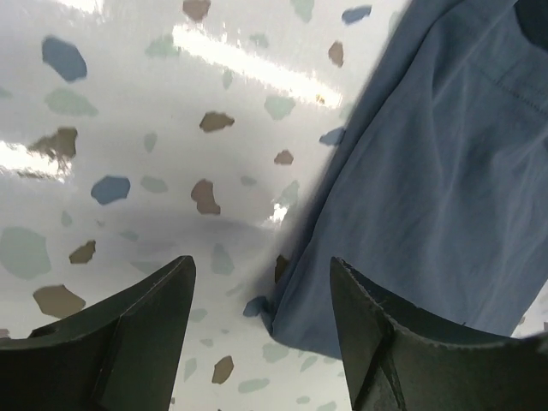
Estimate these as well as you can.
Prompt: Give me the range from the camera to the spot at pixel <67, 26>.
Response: approx. 11.8 cm

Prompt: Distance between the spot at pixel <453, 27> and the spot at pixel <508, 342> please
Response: approx. 18.6 cm

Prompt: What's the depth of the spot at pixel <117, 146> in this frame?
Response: approx. 13.7 cm

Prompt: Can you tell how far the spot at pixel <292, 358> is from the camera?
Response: approx. 21.6 cm

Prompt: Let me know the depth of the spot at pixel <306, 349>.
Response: approx. 19.9 cm

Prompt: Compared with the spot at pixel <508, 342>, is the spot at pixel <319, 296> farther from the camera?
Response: yes

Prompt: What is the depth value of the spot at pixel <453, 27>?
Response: approx. 17.4 cm

